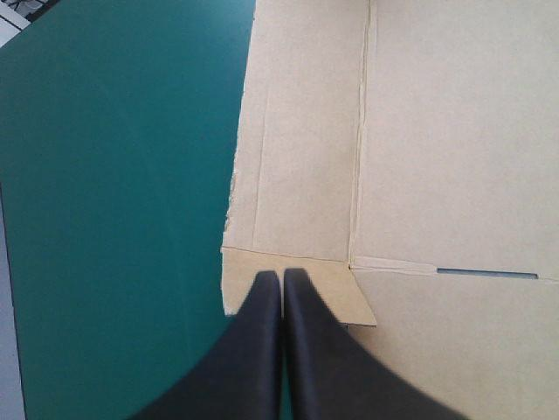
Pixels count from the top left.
closer one? point column 320, row 367 / point column 97, row 150 Answer: Of the two, point column 320, row 367 and point column 97, row 150, the one nearest the camera is point column 320, row 367.
What distance is point column 100, row 253 from the camera at (cm)? Answer: From the lens, point column 100, row 253 is about 40.5cm away.
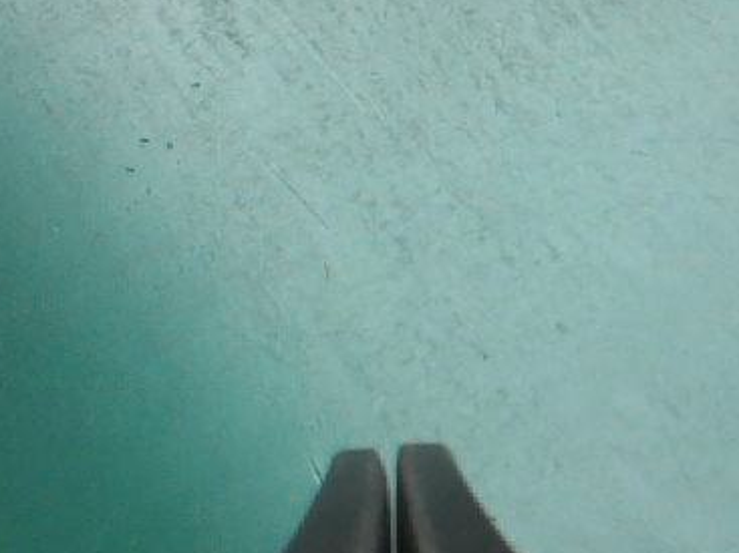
What distance is point column 127, row 441 from the camera at (cm)? Answer: From the lens, point column 127, row 441 is about 30.4cm away.
